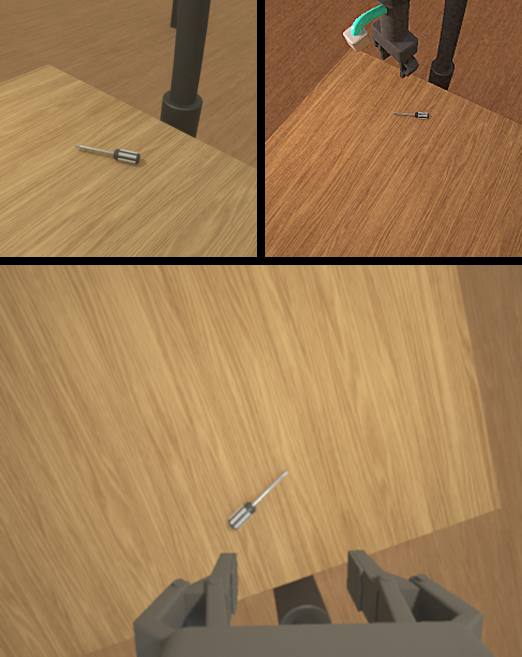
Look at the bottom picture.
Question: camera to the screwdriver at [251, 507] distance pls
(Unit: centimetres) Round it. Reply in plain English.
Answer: The camera is 44 centimeters from the screwdriver at [251, 507].

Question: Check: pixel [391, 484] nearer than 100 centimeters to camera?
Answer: yes

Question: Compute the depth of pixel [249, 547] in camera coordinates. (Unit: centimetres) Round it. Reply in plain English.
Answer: 48 centimeters or so.

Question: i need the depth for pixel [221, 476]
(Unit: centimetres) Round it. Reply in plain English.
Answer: Its depth is about 45 centimeters.

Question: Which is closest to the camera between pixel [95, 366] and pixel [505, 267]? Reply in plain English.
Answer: Pixel [95, 366].

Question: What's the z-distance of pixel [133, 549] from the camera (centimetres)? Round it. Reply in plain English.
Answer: The camera is 47 centimeters from pixel [133, 549].

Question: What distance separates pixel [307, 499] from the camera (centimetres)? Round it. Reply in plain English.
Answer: I'd say 47 centimeters.

